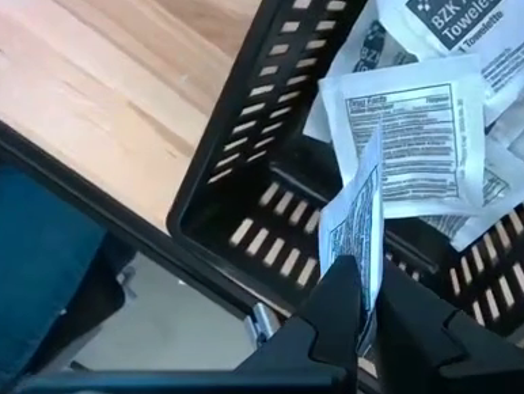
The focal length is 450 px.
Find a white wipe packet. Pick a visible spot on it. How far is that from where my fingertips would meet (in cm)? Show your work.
Where the fingertips would meet: pixel (372, 281), depth ≈ 10.9 cm
White wipe packet: pixel (417, 98), depth ≈ 14.6 cm
Forward = object depth - fingertip depth = 14.6 - 10.9 = 3.7 cm
Right of the fingertips ≈ 1.8 cm
Down from the fingertips ≈ -5.4 cm
Total distance = √(forward² + right² + down²) = √(3.7² + 1.8² + (-5.4)²) = 6.8 cm
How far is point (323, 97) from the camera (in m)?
0.154
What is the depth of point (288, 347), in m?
0.064
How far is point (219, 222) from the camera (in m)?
0.154
